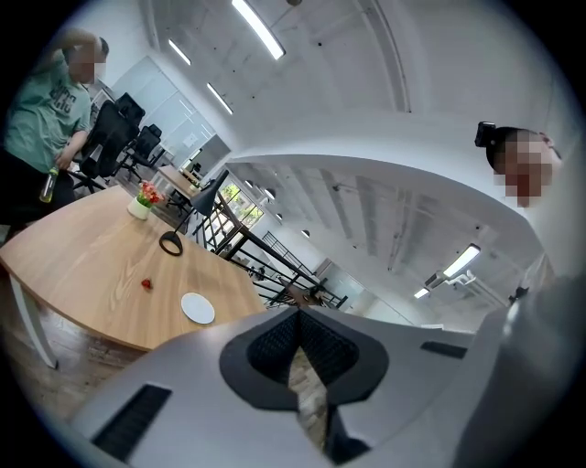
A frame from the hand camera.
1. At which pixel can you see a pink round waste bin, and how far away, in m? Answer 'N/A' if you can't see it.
N/A
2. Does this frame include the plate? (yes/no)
Yes.
